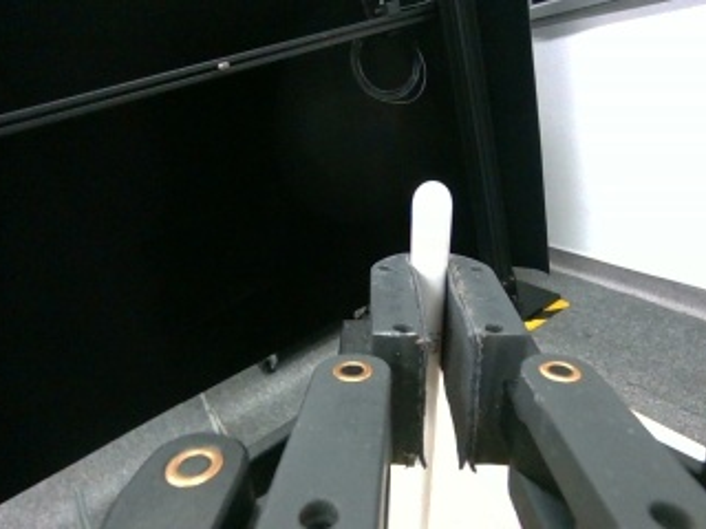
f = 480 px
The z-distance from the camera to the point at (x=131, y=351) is 1.39 m.
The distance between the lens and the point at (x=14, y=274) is 1.17 m.
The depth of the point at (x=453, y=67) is 1.40 m.
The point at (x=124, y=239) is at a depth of 1.28 m.
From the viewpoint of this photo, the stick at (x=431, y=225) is 0.10 m away.
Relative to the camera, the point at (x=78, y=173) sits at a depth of 1.17 m.
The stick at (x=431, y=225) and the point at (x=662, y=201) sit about 1.60 m from each other.
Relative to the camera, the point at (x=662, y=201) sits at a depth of 1.39 m.
